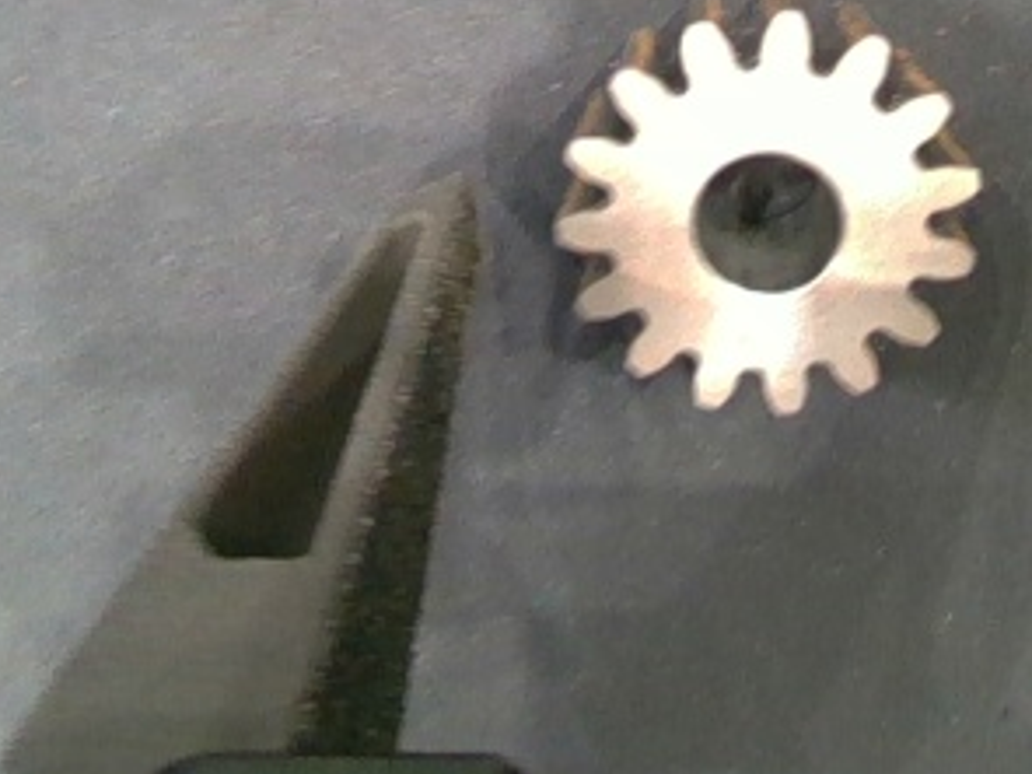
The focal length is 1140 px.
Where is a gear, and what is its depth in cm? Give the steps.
Pixel: (757, 113)
Endpoints: (754, 370), (788, 7)
Size in the image = √((788 − 754)² + (370 − 7)²) = 365 px
Physical size ≈ 3.7 cm
Depth = focal length × physical size / size in the image = 1140 × 3.7 / 365 = 11.6 cm
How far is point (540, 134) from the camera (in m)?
0.134
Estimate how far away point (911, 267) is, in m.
0.113
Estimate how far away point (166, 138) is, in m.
0.137
